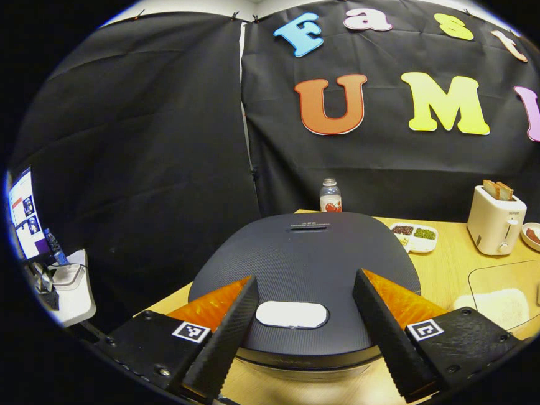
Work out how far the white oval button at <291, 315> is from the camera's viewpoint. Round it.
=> Approximately 0.12 m.
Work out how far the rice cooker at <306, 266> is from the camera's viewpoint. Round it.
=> Approximately 0.18 m.
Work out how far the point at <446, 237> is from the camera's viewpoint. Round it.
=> Approximately 0.36 m.
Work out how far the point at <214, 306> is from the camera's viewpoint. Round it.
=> Approximately 0.10 m.
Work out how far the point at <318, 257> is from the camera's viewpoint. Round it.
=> Approximately 0.19 m.
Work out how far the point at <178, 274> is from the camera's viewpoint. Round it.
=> Approximately 0.83 m.
